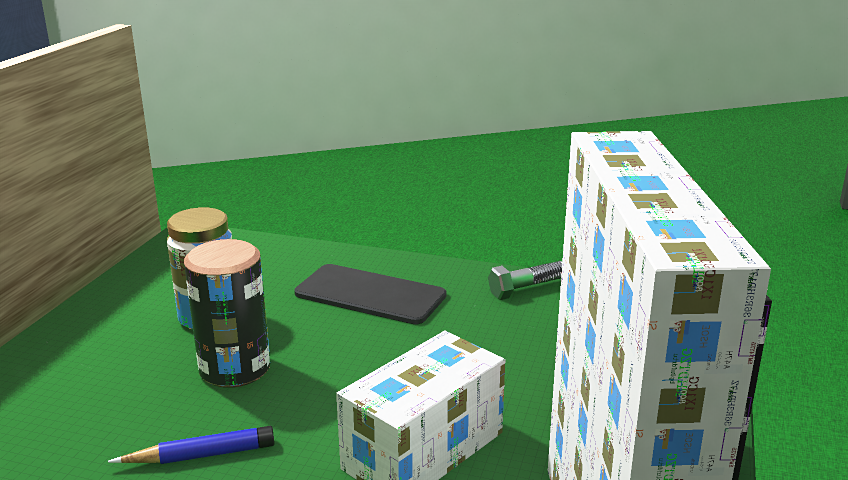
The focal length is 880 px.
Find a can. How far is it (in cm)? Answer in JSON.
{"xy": [228, 312], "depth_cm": 75.9}
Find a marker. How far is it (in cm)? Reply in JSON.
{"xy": [202, 446], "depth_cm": 69.9}
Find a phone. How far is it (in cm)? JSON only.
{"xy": [371, 293], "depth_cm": 93.9}
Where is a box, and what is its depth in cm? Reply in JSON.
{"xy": [650, 320], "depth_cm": 40.5}
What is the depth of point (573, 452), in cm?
58.8
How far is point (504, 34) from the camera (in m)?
3.313
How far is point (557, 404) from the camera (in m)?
0.643
